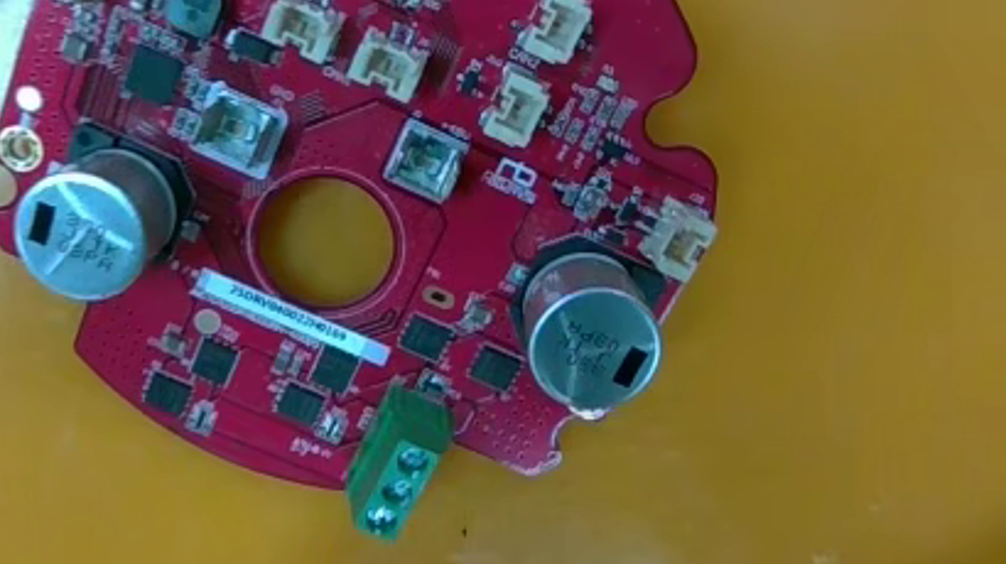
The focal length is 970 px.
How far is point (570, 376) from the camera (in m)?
0.113
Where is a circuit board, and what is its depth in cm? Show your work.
Position in the image: (477, 42)
Opposite edges: (19, 46), (708, 244)
Size in pixels = √((708 - 19)² + (244 - 46)²) = 717 px
Actual size ≈ 9.0 cm
Distance = focal length × actual size / size in pixels = 970 × 9.0 / 717 = 12.2 cm
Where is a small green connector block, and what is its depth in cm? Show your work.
Position in the image: (406, 440)
Opposite edges: (363, 528), (428, 397)
Size in pixels = √((428 - 363)² + (528 - 397)²) = 146 px
Actual size ≈ 2.0 cm
Distance = focal length × actual size / size in pixels = 970 × 2.0 / 146 = 13.3 cm
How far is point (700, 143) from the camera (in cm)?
13.1
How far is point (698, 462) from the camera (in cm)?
14.2
